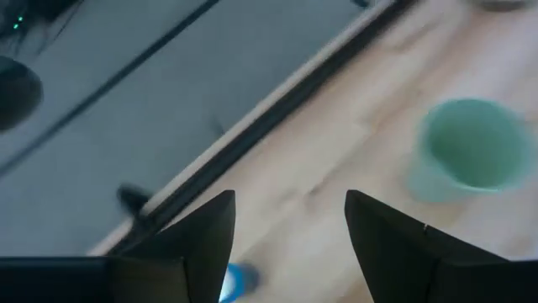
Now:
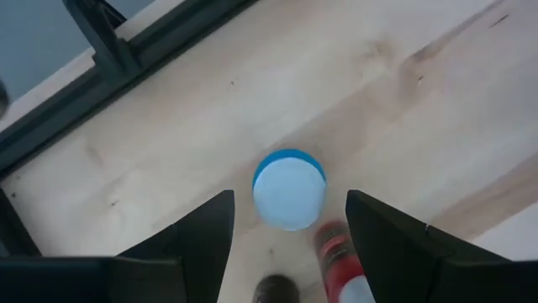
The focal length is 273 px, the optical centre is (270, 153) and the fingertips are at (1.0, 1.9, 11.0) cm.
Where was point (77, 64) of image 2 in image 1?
[117, 232]
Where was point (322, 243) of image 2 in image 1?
out of view
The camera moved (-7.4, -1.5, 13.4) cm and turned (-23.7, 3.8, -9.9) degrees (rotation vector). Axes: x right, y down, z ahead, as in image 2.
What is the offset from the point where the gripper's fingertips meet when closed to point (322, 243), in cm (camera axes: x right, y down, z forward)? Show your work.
Same point in image 1: out of view, so can't triangulate
Depth: about 17.7 cm
Right of the camera = (x - centre x) * depth / focal length = (322 - 270) * 17.7 / 273 = 3.4 cm
Down from the camera = (y - centre y) * depth / focal length = (243 - 153) * 17.7 / 273 = 5.8 cm
Offset = (right, down, depth) - fingertips = (3.4, 5.8, 17.7) - (1.0, 1.9, 11.0) = (2.4, 3.9, 6.7) cm
Would the fingertips close on that exact spot? no
